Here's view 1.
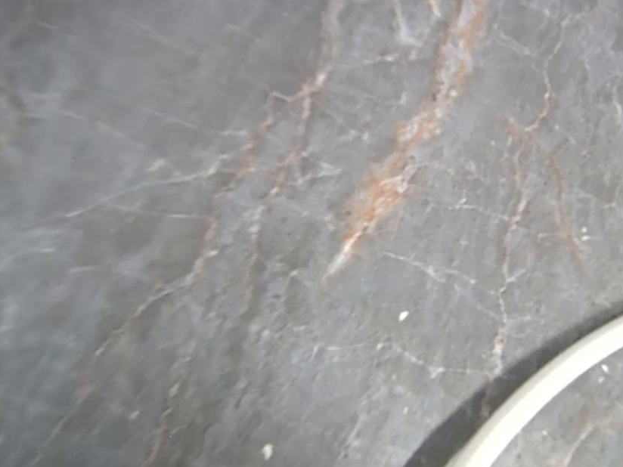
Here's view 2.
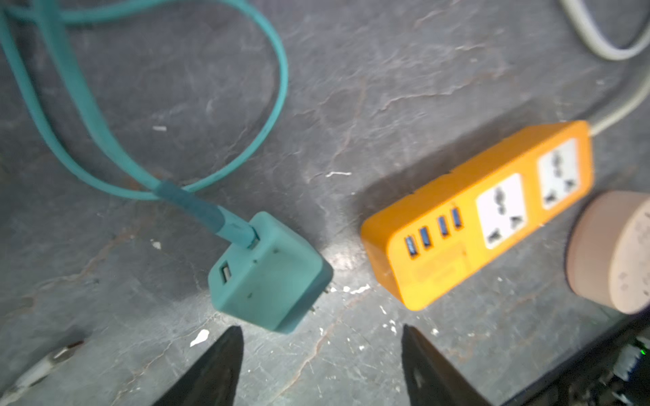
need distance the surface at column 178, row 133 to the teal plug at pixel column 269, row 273 approximately 0.076m
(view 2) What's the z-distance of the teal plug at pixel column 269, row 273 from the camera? approximately 0.101m
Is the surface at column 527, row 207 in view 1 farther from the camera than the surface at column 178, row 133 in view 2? yes
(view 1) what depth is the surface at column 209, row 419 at approximately 0.115m
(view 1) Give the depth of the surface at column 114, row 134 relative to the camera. approximately 0.128m
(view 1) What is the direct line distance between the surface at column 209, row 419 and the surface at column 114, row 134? approximately 0.068m
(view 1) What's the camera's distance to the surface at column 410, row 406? approximately 0.125m
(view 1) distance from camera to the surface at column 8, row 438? approximately 0.107m
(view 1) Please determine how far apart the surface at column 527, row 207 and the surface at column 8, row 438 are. approximately 0.141m
